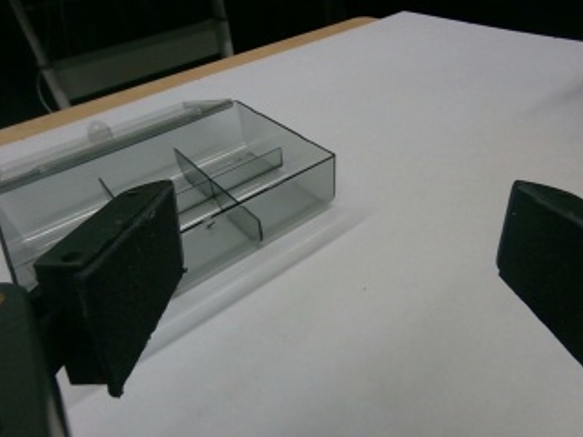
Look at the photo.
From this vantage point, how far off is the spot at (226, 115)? 0.327 metres
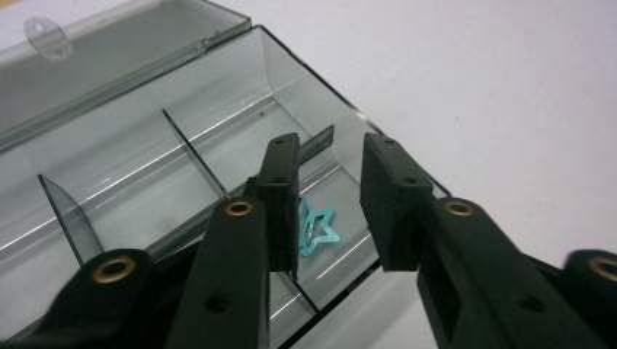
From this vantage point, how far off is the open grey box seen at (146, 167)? 0.167 metres
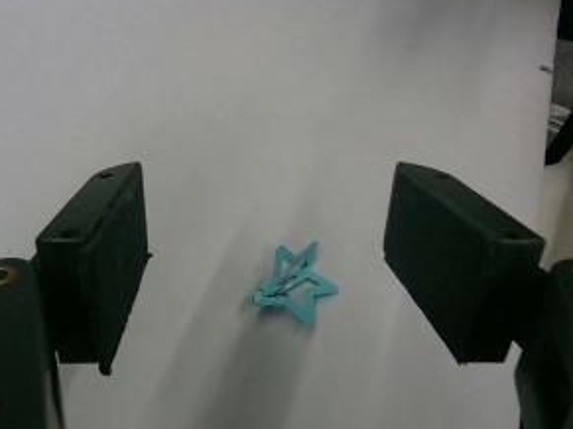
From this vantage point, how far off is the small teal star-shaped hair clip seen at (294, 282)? 0.138 metres
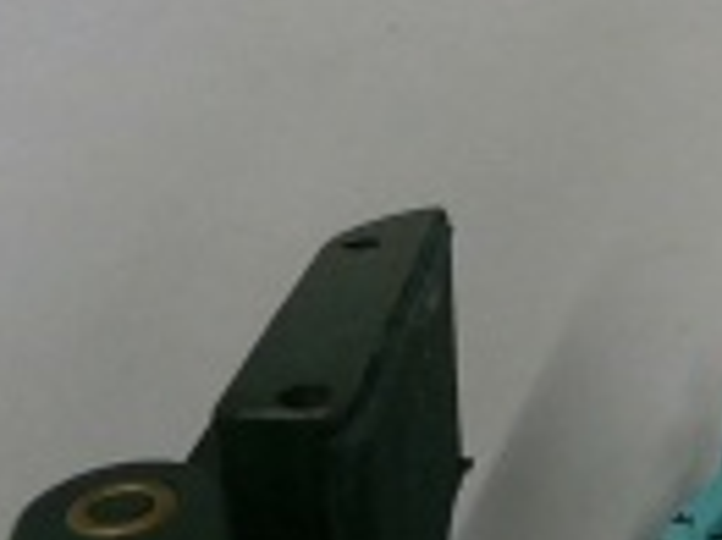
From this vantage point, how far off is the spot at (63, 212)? 0.134 metres
